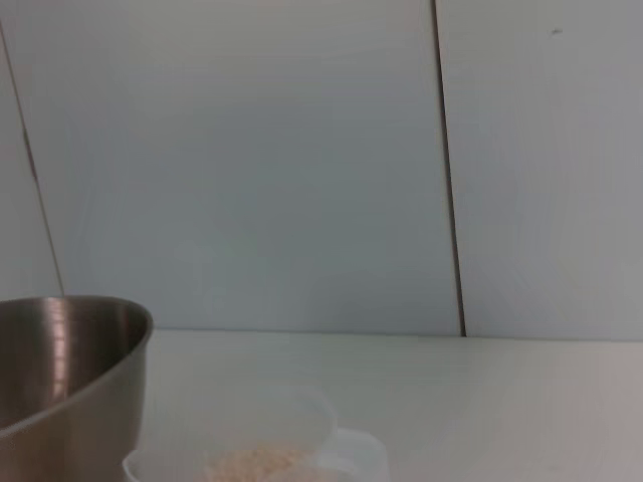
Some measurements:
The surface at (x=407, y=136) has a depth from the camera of 43.4 cm.
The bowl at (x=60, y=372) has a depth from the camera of 35.5 cm.
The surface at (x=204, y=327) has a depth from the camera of 56.1 cm.
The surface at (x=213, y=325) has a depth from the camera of 55.5 cm.
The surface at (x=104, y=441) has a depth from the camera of 23.9 cm.
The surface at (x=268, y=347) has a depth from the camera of 50.0 cm.
